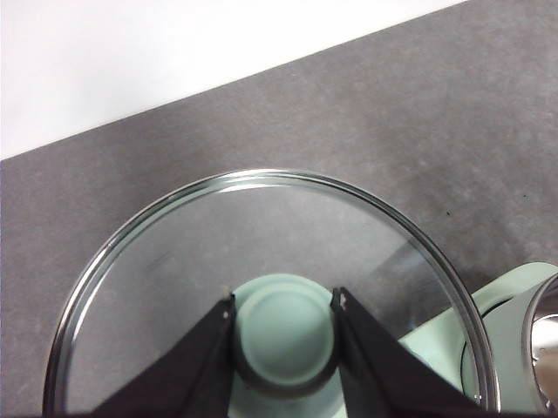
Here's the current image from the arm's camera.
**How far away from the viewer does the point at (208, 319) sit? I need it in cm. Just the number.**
10.1

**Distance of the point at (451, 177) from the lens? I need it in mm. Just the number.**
479

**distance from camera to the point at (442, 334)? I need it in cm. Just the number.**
33.8

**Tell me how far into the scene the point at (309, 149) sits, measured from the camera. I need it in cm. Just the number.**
48.7

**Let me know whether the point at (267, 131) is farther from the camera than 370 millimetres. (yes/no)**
Yes

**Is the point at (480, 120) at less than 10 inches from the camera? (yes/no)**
No

